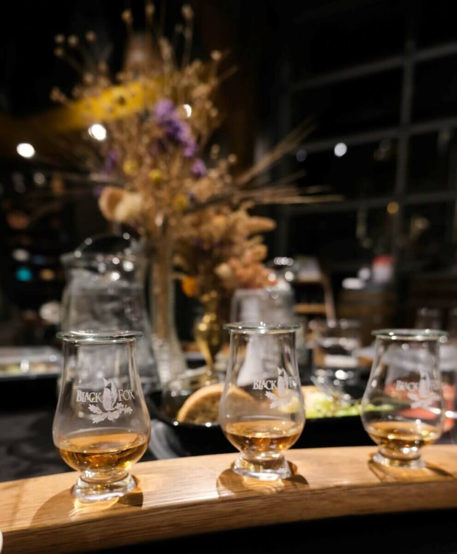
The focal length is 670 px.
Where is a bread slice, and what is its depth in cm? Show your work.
Location: (209, 404)
Edge pixels: (176, 416), (244, 390)
Size in the image = sqrt((244 - 176)^2 + (416 - 390)^2) = 73 px
True size ≈ 7.1 cm
Depth = focal length * true size / size in the image = 670 * 7.1 / 73 = 65.2 cm
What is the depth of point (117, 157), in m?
0.908
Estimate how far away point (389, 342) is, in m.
0.593
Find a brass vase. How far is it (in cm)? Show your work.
Location: (209, 330)
Edge pixels: (209, 374), (210, 291)
Size in the image = sqrt((210 - 209)^2 + (374 - 291)^2) = 83 px
True size ≈ 10.5 cm
Depth = focal length * true size / size in the image = 670 * 10.5 / 83 = 84.8 cm
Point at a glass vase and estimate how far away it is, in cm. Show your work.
Location: (165, 313)
Edge pixels: (161, 234), (166, 386)
Size in the image = sqrt((166 - 161)^2 + (386 - 234)^2) = 152 px
True size ≈ 19.8 cm
Depth = focal length * true size / size in the image = 670 * 19.8 / 152 = 87.3 cm
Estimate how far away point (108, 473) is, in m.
0.534
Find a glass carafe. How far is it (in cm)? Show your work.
Location: (109, 296)
Edge pixels: (84, 241), (154, 390)
Size in the image = sqrt((154 - 84)^2 + (390 - 241)^2) = 165 px
True size ≈ 19.3 cm
Depth = focal length * true size / size in the image = 670 * 19.3 / 165 = 78.4 cm
